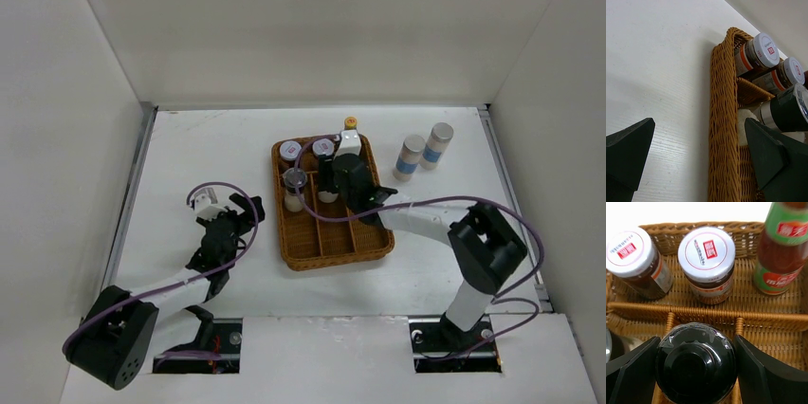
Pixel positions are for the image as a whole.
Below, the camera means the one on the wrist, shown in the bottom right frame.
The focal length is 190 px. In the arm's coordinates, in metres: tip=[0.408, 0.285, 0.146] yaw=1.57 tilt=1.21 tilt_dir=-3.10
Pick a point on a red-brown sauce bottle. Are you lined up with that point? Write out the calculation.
Red-brown sauce bottle: at (782, 253)
Spot straight below the gripper: (697, 339)
Offset right in the image ≈ 0.076 m
Offset up in the image ≈ 0.072 m
Image right, in the arm's axes = (cos(yaw), sin(yaw)) = (cos(1.57), sin(1.57)) = (0.001, 1.000)
Image up, in the arm's axes = (-sin(yaw), cos(yaw)) = (-1.000, 0.001)
Move = offset right × image right + offset up × image up = 0.076 × (0.001, 1.000) + 0.072 × (-1.000, 0.001) = (-0.072, 0.076) m
New position = tip + move = (0.408, 0.285) + (-0.072, 0.076) = (0.336, 0.361) m
Distance to move = √((-0.072)² + 0.076²) = 0.105 m
Lined up (within 0.02 m)? 0.105 ≥ 0.02, so no
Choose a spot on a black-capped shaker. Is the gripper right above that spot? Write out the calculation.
Black-capped shaker: at (695, 370)
Spot straight below the gripper: (697, 339)
Offset right in the image ≈ 0.005 m
Offset up in the image ≈ -0.026 m
Image right, in the arm's axes = (cos(yaw), sin(yaw)) = (cos(1.57), sin(1.57)) = (0.001, 1.000)
Image up, in the arm's axes = (-sin(yaw), cos(yaw)) = (-1.000, 0.001)
Move = offset right × image right + offset up × image up = 0.005 × (0.001, 1.000) + (-0.026) × (-1.000, 0.001) = (0.026, 0.005) m
New position = tip + move = (0.408, 0.285) + (0.026, 0.005) = (0.434, 0.290) m
Distance to move = √(0.026² + 0.005²) = 0.026 m
Lined up (within 0.02 m)? 0.026 ≥ 0.02, so no
